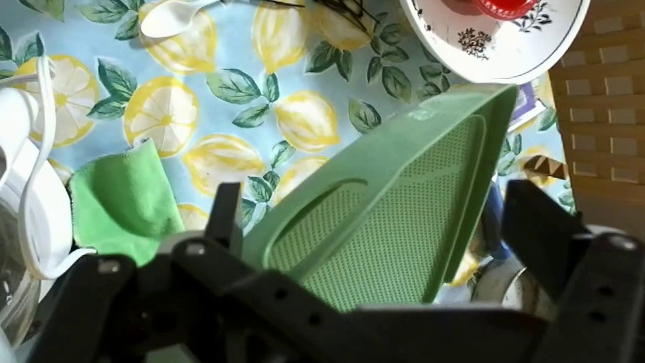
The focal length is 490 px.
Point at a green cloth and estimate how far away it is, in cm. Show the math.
Location: (127, 218)
Edge pixels: (73, 228), (172, 193)
Apparent size = sqrt((172 - 73)**2 + (228 - 193)**2) = 105 px
Physical size ~ 8.9 cm
Depth = focal length * physical size / apparent size = 490 * 8.9 / 105 = 41.5 cm
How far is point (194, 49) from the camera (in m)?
0.472
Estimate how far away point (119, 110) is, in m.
0.443
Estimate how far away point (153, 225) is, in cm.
44.4
